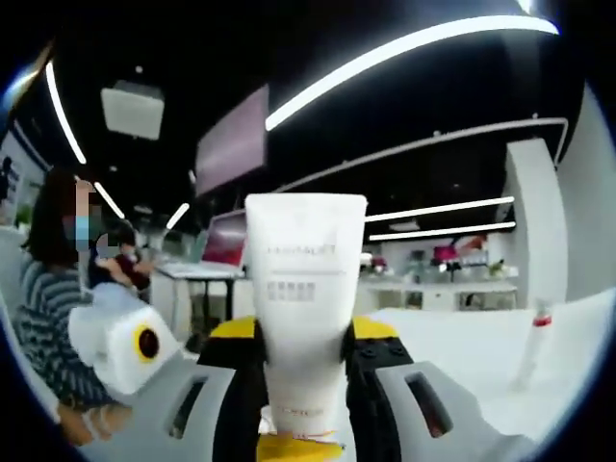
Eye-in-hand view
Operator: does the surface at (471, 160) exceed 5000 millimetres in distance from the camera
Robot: no
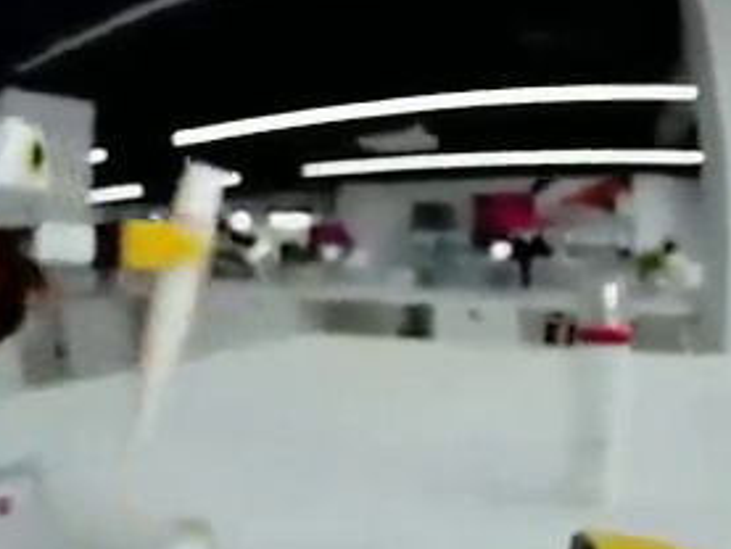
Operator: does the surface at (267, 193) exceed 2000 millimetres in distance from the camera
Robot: yes
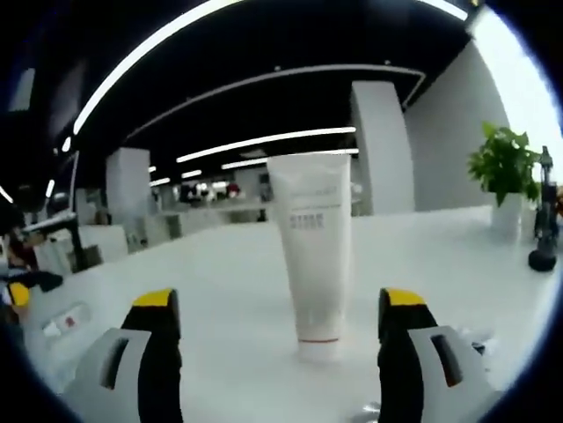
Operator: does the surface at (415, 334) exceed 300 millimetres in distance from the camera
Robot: no
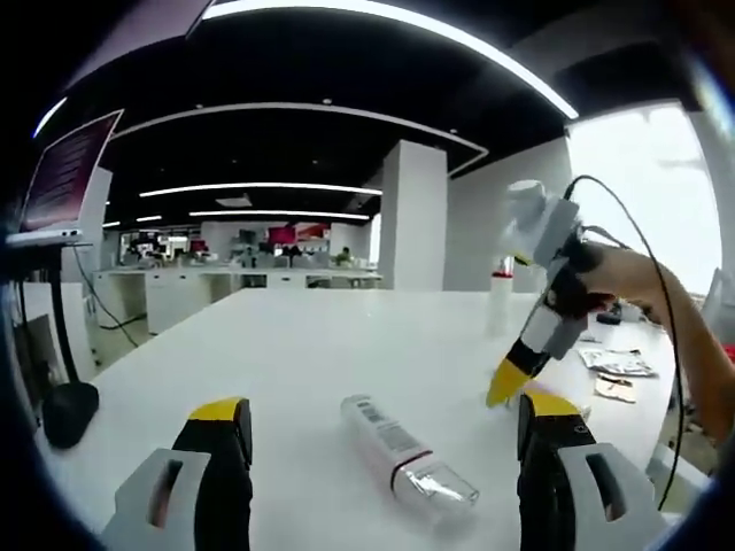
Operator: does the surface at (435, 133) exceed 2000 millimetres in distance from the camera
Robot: yes
